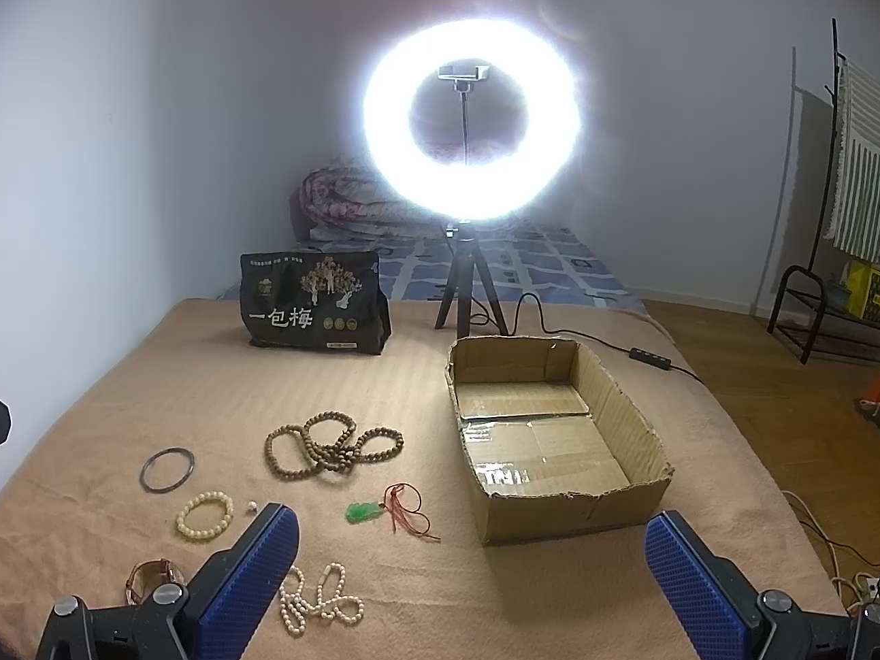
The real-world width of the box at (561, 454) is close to 19 cm.
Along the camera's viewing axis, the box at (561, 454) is 42 cm out.
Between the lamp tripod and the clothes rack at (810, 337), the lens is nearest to the lamp tripod.
